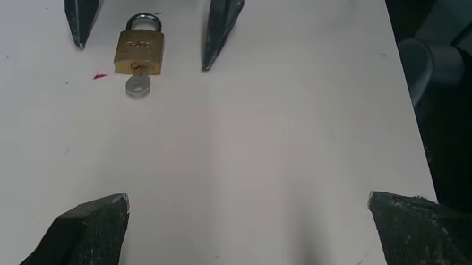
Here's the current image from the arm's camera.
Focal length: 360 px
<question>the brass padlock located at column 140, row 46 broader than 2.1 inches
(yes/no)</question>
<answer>No.</answer>
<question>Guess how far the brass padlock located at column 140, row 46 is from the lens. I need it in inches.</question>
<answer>7.1 inches.</answer>
